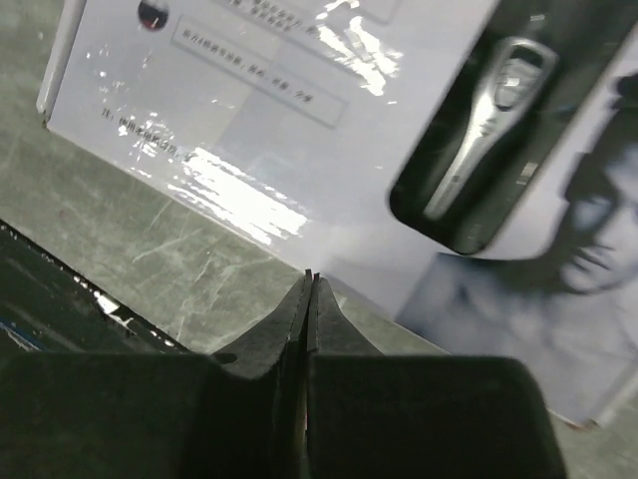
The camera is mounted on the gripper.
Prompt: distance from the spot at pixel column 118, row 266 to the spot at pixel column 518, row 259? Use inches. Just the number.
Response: 9.0

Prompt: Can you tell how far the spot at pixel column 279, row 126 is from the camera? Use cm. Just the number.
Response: 15.5

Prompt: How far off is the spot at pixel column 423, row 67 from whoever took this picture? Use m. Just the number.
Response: 0.141

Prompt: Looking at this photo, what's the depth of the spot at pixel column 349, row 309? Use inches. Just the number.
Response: 9.0

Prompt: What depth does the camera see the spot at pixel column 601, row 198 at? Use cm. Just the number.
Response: 14.0

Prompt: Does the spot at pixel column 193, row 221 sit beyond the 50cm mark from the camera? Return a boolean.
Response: false

